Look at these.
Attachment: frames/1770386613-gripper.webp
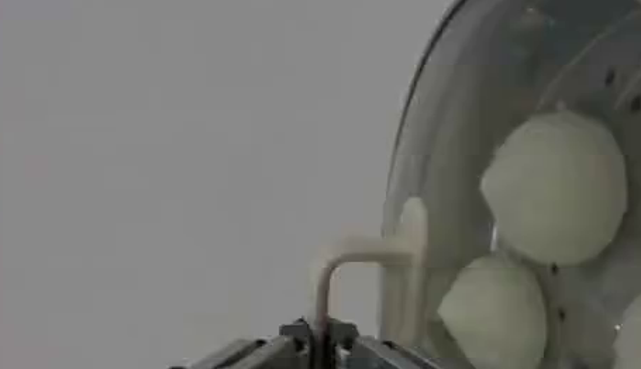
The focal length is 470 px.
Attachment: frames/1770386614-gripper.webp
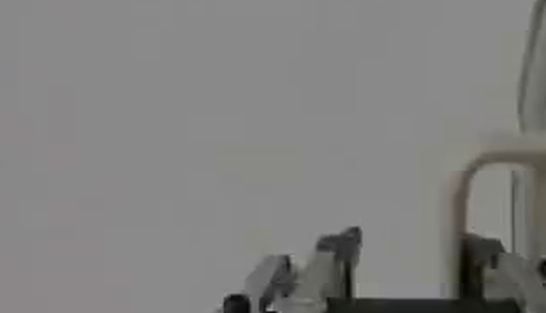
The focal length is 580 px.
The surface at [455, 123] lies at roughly 49.3cm from the camera.
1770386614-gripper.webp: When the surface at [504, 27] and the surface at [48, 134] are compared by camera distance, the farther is the surface at [48, 134].
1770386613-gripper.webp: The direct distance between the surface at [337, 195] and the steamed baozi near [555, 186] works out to 31.3cm.
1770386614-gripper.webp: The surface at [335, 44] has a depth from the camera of 49.7cm.
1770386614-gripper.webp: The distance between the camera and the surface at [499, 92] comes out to 48.1cm.
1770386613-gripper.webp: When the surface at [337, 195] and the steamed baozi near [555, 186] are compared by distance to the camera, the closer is the steamed baozi near [555, 186].
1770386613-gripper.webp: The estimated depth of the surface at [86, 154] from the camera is 48.7cm.
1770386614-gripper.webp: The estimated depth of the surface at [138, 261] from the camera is 57.0cm.
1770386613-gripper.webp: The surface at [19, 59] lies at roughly 47.5cm from the camera.
